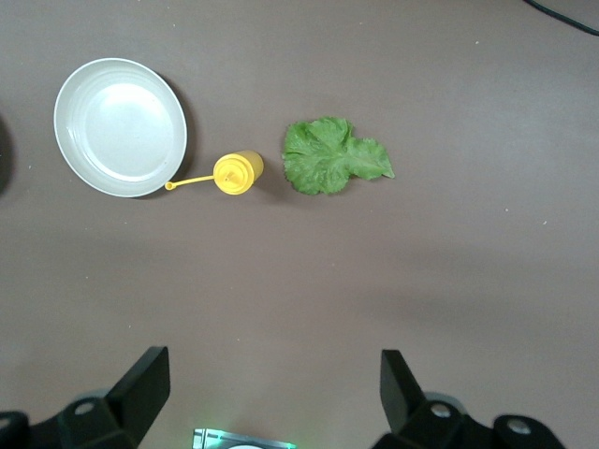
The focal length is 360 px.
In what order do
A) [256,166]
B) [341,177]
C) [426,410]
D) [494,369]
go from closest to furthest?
1. [426,410]
2. [256,166]
3. [341,177]
4. [494,369]

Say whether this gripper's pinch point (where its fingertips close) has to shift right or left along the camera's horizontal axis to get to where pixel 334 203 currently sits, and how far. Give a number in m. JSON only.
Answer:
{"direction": "right", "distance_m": 0.062}

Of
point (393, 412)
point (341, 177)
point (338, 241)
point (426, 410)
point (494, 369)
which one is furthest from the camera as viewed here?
point (494, 369)

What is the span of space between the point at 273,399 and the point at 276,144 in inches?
17.85

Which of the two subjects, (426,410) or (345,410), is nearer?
(426,410)

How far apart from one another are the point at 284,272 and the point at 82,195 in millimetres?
350

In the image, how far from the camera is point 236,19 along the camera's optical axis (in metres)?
0.513

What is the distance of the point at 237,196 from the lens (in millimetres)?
574

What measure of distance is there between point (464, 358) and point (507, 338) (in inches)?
3.14

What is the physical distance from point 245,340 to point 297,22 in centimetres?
51.2

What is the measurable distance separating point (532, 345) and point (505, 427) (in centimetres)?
63.7

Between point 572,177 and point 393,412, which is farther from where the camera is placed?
point 572,177

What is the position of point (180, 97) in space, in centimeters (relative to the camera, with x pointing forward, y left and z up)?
(54.1, 18.3, 19.3)

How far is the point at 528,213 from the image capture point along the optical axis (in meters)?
0.562

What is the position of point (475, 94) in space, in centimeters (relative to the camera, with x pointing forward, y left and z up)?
(52.5, -25.4, 19.2)

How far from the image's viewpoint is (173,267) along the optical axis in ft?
1.985

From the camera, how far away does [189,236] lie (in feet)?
1.940

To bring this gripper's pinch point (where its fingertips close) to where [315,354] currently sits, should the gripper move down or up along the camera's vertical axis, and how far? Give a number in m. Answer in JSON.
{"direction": "down", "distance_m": 0.164}

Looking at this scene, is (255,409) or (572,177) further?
(255,409)

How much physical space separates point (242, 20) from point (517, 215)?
0.507 m

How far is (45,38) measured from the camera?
52.8cm

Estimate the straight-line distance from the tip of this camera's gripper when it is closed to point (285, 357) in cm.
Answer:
50.3

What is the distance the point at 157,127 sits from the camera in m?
0.546

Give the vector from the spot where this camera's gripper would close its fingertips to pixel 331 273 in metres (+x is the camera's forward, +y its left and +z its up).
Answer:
(0.433, -0.060, -0.018)

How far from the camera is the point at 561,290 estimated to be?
0.589 metres

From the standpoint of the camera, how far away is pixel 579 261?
22.72 inches

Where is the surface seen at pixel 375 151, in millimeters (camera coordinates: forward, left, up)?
(540, -110, 112)
